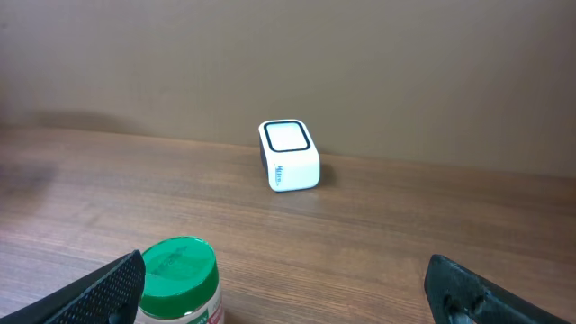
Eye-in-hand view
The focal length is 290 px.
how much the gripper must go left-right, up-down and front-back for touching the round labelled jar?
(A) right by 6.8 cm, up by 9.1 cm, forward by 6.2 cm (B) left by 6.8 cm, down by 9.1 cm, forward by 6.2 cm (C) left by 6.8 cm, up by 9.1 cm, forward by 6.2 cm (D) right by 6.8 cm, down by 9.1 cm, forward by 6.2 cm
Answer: B
